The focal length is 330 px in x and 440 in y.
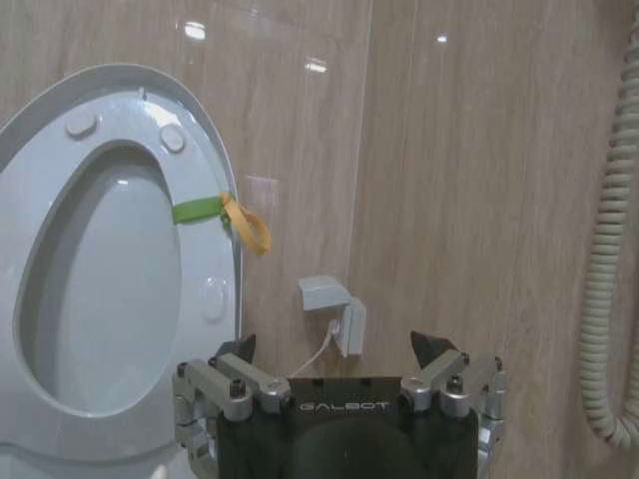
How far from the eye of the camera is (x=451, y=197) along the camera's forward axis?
484mm

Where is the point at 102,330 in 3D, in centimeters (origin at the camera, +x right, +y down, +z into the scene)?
(-34.5, 10.1, 49.7)

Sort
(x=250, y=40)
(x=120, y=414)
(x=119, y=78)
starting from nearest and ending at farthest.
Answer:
1. (x=120, y=414)
2. (x=119, y=78)
3. (x=250, y=40)

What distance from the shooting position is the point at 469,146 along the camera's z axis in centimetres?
45.2

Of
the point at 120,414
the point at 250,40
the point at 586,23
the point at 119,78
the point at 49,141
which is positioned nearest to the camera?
the point at 586,23

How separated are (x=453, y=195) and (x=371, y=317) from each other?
0.323 m

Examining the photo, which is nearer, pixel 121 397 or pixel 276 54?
pixel 121 397

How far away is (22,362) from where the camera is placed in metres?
0.426

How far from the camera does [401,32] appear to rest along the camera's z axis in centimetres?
68.2

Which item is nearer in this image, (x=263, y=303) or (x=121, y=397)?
(x=121, y=397)

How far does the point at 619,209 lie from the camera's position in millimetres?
237

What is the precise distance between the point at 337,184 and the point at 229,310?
494 mm

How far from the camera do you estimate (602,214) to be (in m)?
0.244

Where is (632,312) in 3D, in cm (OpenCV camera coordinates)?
(23.7, 3.9, 24.1)

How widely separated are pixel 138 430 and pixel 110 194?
281 millimetres

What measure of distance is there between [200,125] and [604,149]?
20.98 inches

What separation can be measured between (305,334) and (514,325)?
2.002 feet

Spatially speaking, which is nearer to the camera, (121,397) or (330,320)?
(121,397)

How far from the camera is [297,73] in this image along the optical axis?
2.744 feet

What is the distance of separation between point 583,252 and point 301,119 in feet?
2.246

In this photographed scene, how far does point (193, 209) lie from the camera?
0.489 m

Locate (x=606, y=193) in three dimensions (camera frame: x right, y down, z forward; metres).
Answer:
(0.220, -0.030, 0.244)

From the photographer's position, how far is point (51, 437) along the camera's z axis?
0.411 metres
